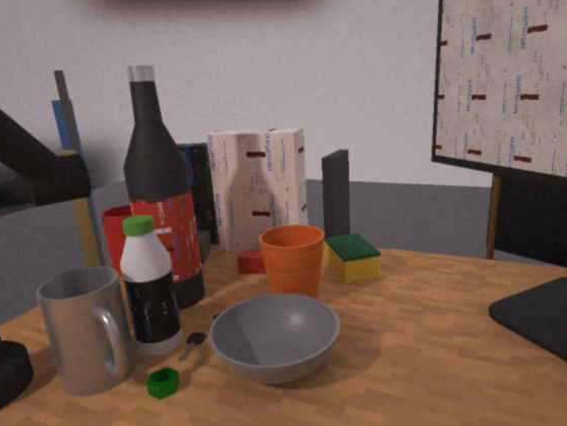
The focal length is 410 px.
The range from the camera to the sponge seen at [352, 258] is 55.9 centimeters.
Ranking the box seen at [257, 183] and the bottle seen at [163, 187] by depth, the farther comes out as the box.
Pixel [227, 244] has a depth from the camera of 71.1 centimeters.
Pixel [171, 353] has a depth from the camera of 44.8 centimeters.
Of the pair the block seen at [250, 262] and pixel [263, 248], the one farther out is the block seen at [250, 262].
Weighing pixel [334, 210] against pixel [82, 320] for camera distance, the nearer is pixel [82, 320].
